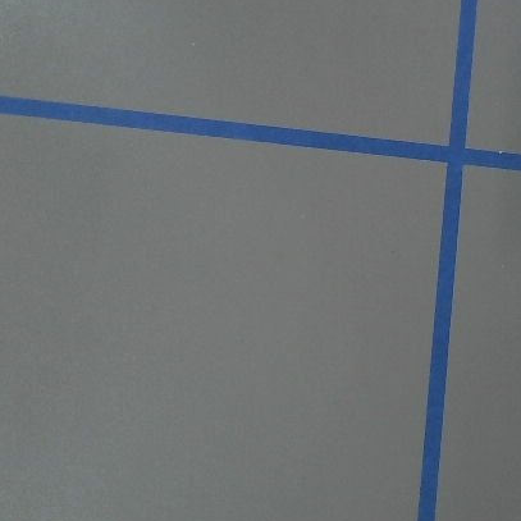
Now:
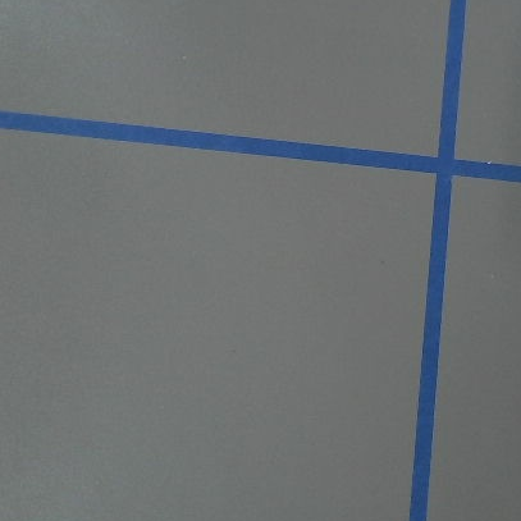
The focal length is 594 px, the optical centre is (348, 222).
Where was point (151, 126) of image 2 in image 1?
[160, 112]
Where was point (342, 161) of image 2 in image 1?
[352, 150]
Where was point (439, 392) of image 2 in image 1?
[449, 382]
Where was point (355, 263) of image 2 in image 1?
[365, 252]
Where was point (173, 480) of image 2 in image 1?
[181, 470]
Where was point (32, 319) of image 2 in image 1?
[39, 307]
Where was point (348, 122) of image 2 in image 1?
[359, 110]
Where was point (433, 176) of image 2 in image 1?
[444, 165]
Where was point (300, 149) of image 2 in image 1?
[310, 137]
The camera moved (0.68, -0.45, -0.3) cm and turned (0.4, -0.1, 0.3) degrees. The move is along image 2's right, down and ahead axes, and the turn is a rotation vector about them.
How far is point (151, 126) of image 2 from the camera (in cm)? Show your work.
Match in image 1: (160, 112)
Lens distortion: small
With the camera's turn undone = (160, 112) rotated by (-0.4, 0.1, -0.3) degrees = (161, 117)
Shift in x = 161 - 151 = 10 px
Pixels from centre = 161 - 348 = -187 px
Depth = (focal length * move right - pixels from centre * move ahead) / shift = (594 * 0.68 - (-187) * (-0.3)) / 10 = (403.92 - 56.1) / 10 = 347.82 / 10 = 34.8 cm
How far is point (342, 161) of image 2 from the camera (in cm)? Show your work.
Match in image 1: (352, 150)
Lens distortion: small
With the camera's turn undone = (352, 150) rotated by (-0.4, 0.1, -0.3) degrees = (353, 154)
Shift in x = 353 - 342 = 11 px
Pixels from centre = 353 - 348 = 5 px
Depth = (focal length * move right - pixels from centre * move ahead) / shift = (594 * 0.68 - 5 * (-0.3)) / 11 = (403.92 - (-1.5)) / 11 = 405.42 / 11 = 36.9 cm
